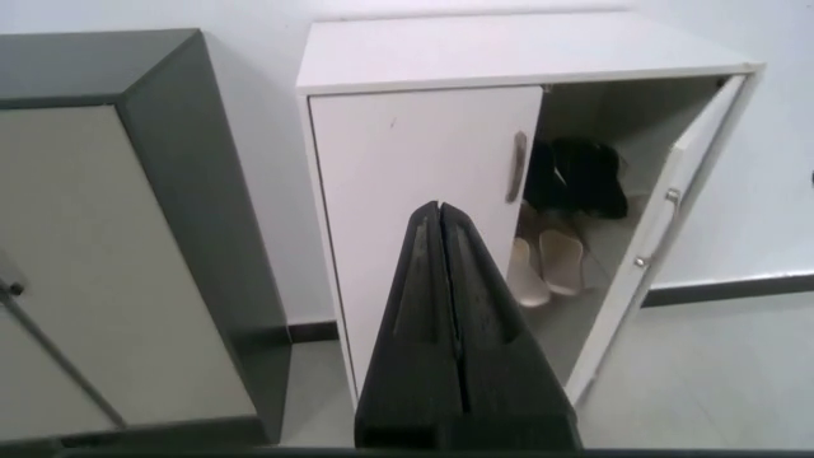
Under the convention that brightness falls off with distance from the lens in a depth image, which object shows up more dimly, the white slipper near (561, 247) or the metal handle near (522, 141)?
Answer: the white slipper
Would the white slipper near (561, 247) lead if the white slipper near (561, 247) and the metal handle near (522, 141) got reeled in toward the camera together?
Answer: no
